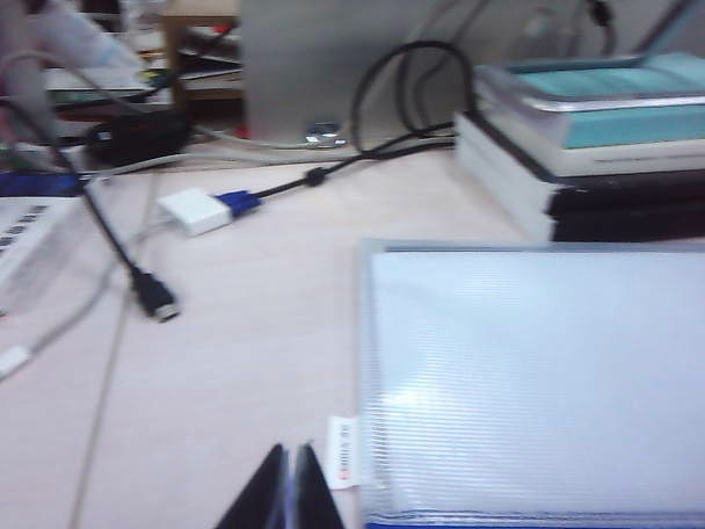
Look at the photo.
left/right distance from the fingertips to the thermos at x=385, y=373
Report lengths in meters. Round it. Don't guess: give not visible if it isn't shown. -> not visible
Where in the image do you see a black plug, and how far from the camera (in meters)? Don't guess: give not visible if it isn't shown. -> x=154, y=301, 0.35 m
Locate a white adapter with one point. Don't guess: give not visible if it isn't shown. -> x=196, y=210
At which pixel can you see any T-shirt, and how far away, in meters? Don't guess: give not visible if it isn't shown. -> not visible
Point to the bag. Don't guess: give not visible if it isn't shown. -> x=531, y=378
